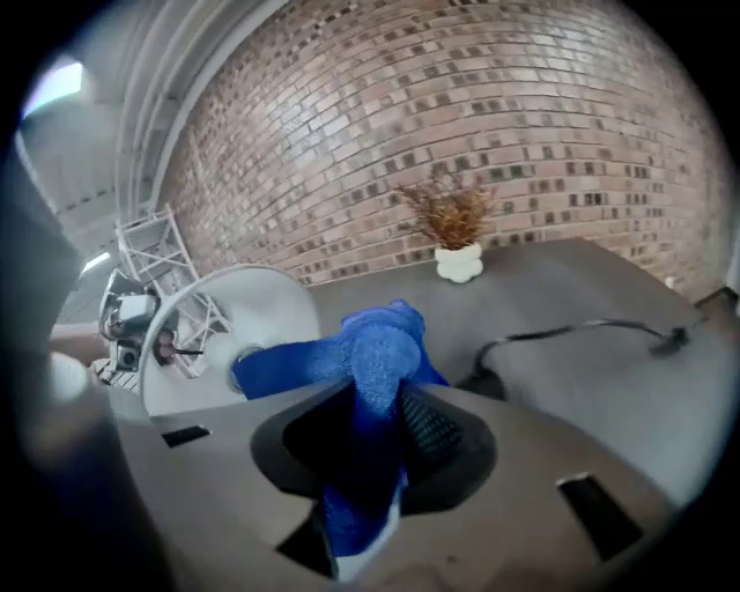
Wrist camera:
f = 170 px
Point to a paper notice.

can't see any paper notice

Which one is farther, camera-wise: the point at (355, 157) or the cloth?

the point at (355, 157)

